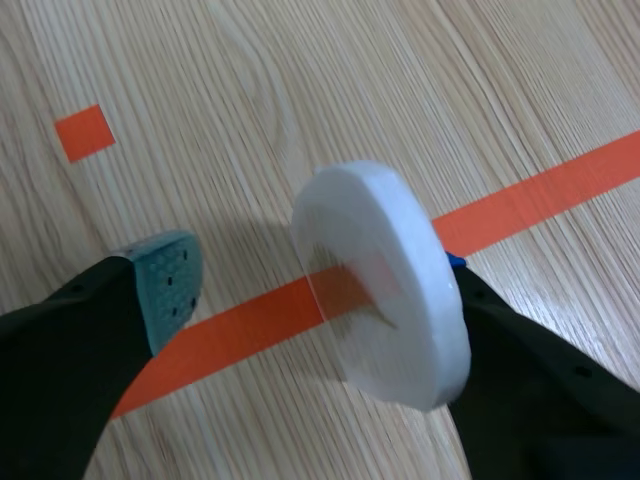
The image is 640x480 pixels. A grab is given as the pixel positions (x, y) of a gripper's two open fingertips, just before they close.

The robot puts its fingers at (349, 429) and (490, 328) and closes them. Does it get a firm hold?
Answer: Yes

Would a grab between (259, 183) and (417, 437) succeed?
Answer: No

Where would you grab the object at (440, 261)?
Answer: [[299, 164], [440, 422]]

